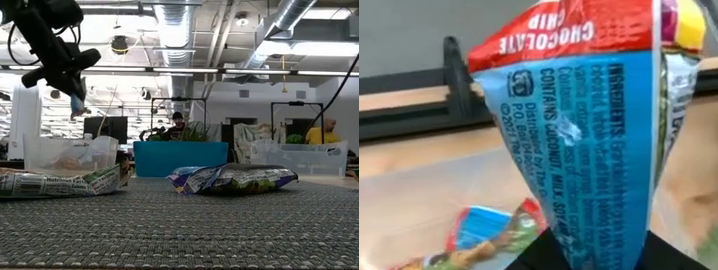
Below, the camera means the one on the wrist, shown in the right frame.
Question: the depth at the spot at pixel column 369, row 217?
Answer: I'd estimate 27.0 cm.

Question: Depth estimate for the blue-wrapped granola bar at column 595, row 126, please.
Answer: 6.0 cm or so.

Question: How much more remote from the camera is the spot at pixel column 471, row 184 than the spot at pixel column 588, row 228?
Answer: Roughly 22.4 cm farther from the camera.

